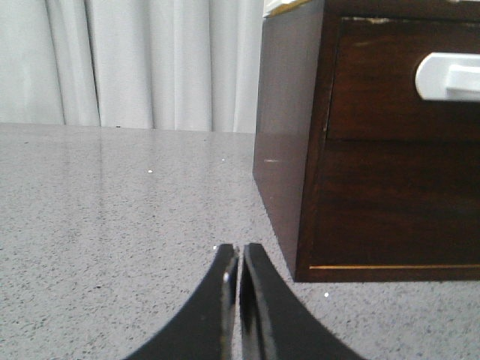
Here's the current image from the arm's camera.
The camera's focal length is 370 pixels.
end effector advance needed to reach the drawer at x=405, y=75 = 16 cm
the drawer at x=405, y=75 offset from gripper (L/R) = 11 cm to the right
